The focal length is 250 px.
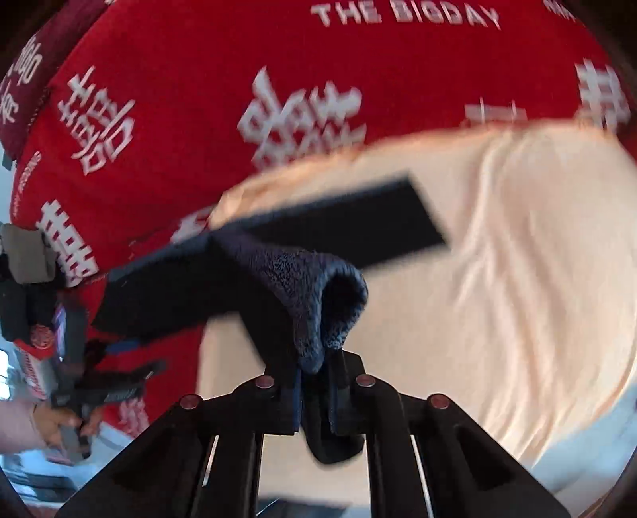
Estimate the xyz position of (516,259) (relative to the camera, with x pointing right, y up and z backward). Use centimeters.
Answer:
(27.6, 1.5, -24.7)

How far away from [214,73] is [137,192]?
30.9 centimetres

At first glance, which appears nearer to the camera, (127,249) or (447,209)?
(447,209)

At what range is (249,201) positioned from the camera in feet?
1.406

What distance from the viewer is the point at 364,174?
370 millimetres

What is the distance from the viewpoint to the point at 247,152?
1.237 feet

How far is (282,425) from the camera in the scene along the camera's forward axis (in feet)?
0.210

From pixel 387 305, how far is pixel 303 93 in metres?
0.326

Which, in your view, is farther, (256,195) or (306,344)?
(256,195)

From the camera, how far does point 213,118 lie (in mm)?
323

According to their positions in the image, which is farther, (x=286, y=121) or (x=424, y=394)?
(x=286, y=121)

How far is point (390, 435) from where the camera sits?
0.175 ft

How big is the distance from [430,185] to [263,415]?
373 mm

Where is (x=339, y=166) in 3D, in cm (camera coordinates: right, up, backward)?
(4.5, 17.7, -38.9)

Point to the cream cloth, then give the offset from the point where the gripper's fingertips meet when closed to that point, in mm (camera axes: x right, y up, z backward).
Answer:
(518,279), offset (265, 25, -105)

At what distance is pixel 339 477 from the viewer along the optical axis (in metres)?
0.217

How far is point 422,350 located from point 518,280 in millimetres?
163

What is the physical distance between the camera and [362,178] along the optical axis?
0.368 meters
